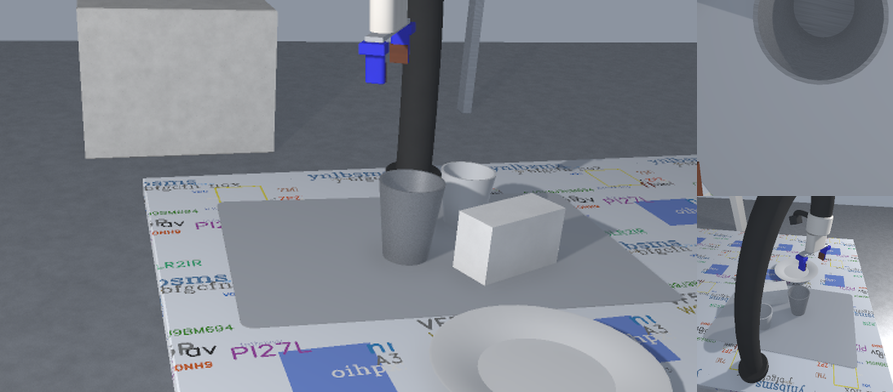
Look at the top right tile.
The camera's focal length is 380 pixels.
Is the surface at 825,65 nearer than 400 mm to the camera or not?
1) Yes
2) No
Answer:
1)
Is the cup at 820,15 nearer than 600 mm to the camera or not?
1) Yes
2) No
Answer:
1)
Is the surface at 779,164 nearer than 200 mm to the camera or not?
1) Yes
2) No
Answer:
2)
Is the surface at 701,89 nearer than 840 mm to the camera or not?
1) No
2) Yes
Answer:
2)
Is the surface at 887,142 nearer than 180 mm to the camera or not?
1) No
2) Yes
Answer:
1)
